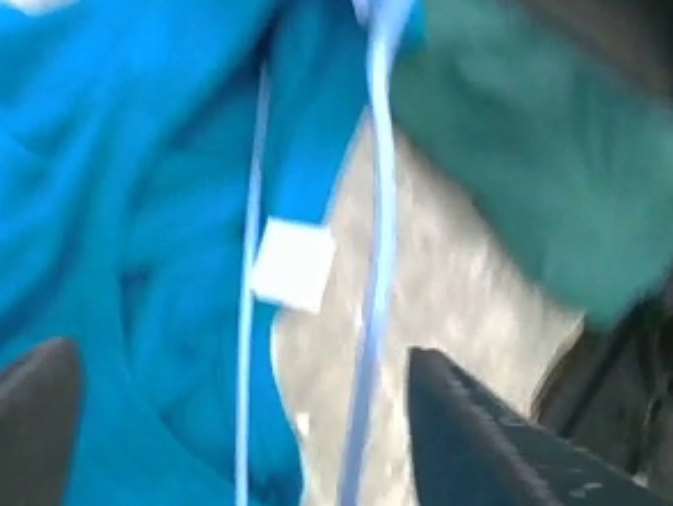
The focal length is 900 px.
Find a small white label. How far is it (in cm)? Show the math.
Location: (289, 273)
Opposite edges: (282, 304), (302, 225)
Apparent size = sqrt((302 - 282)**2 + (304 - 225)**2) = 81 px
Real size ~ 3.0 cm
Depth = focal length * real size / apparent size = 900 * 3.0 / 81 = 33.3 cm
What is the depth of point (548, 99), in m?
0.42
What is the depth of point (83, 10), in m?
0.35
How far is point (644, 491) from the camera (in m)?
0.09
